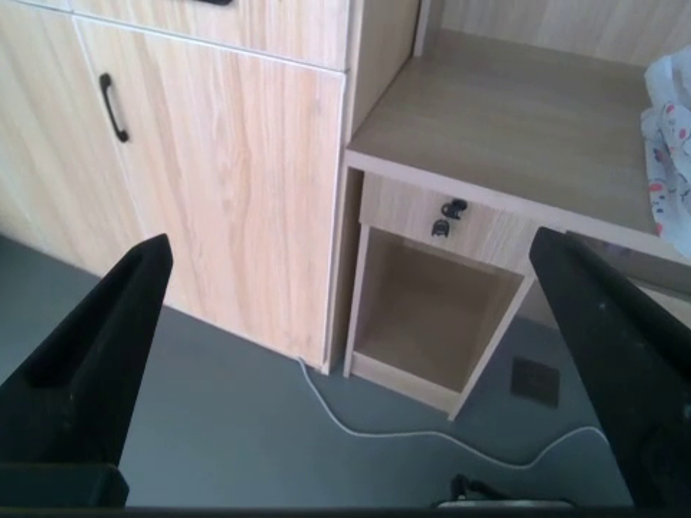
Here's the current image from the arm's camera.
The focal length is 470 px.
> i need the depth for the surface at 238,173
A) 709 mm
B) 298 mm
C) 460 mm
A
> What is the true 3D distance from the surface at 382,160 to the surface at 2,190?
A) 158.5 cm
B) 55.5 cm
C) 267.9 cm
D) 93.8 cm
D
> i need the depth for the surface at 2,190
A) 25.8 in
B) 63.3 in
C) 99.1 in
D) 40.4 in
D
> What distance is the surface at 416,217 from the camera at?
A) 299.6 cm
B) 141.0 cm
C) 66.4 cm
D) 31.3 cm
C
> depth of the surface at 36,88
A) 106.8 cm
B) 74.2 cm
B
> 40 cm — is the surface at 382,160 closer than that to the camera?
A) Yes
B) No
B
